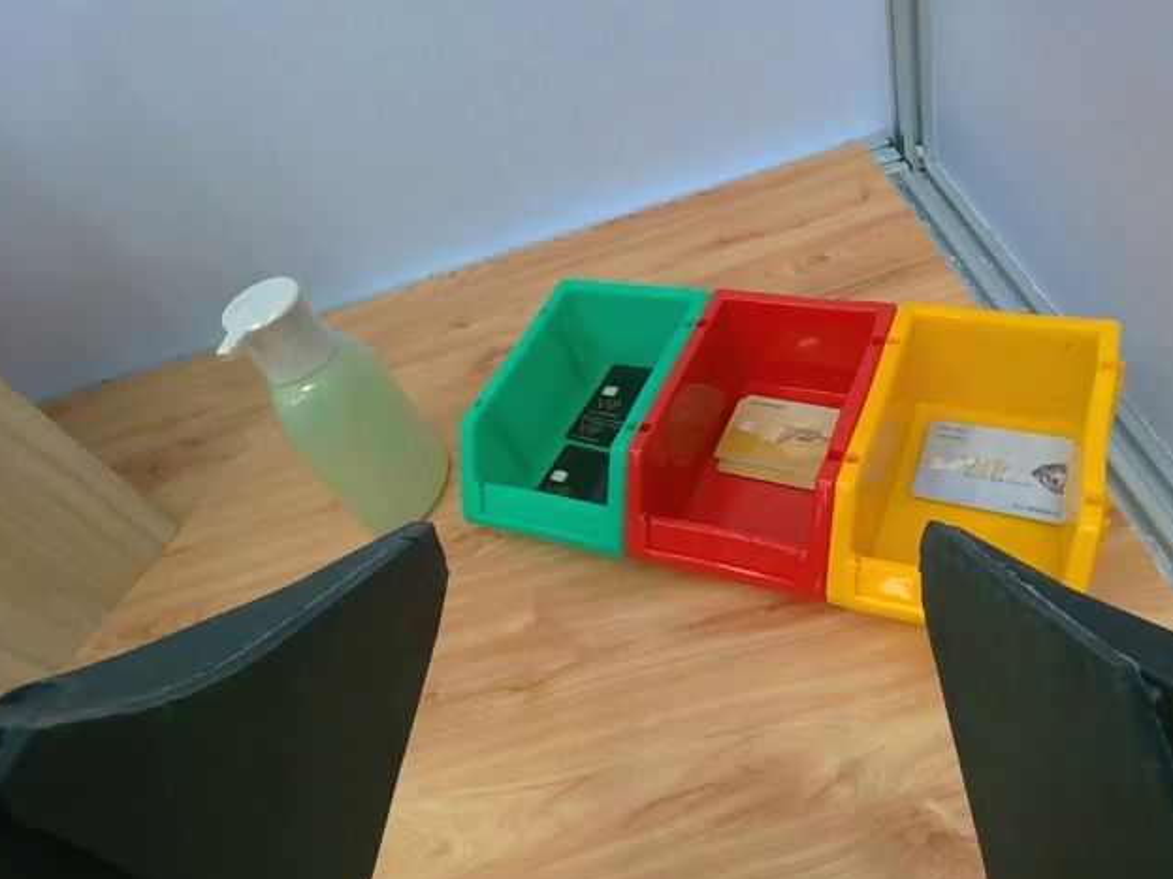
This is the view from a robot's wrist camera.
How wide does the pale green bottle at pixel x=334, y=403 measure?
7.6 cm
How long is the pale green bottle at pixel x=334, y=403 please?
18.5 cm
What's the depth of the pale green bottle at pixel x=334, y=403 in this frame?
48.8 cm
